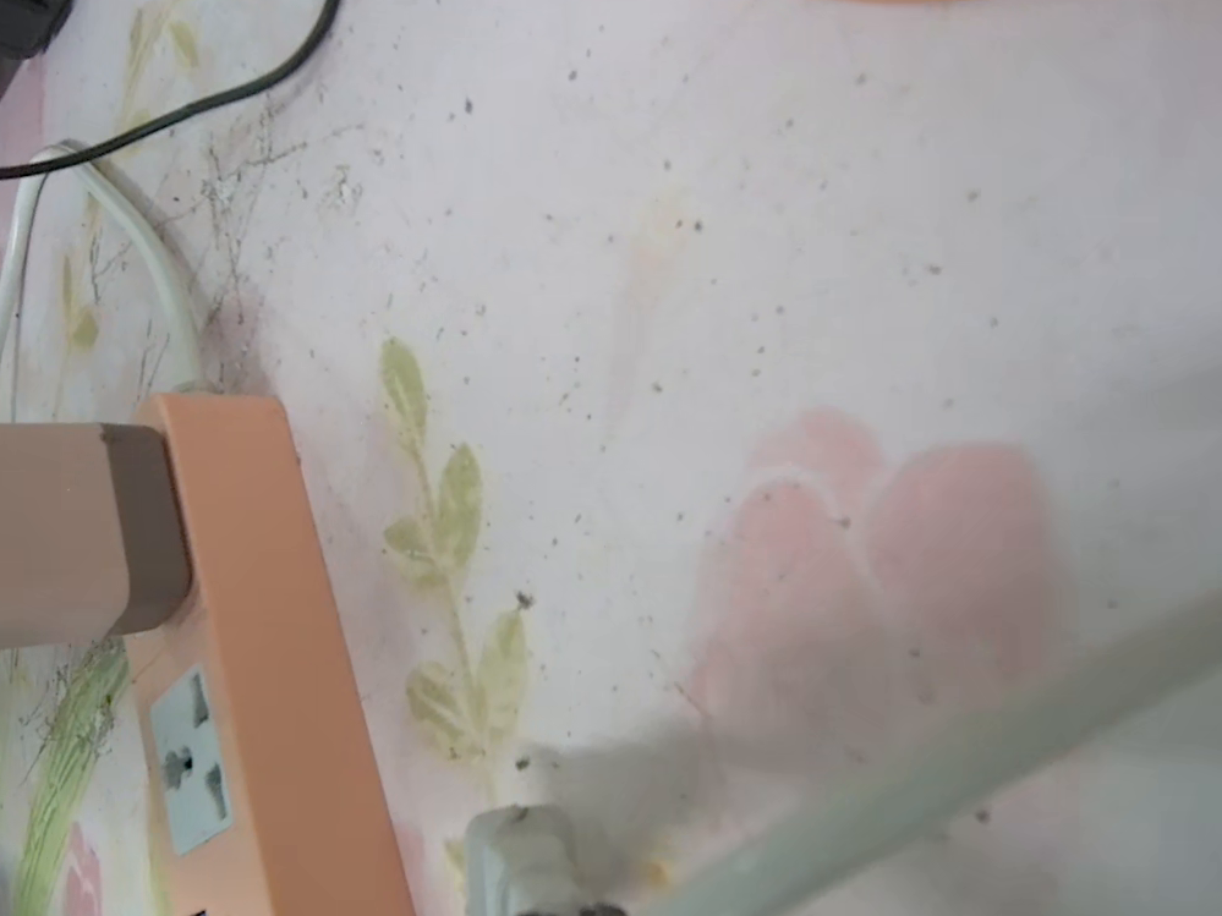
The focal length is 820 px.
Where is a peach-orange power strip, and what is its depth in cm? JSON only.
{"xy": [286, 760], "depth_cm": 17.8}
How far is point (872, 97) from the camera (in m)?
0.110
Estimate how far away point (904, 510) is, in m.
0.108
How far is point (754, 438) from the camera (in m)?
0.123
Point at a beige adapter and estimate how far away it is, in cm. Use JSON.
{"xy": [48, 533], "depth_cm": 16.8}
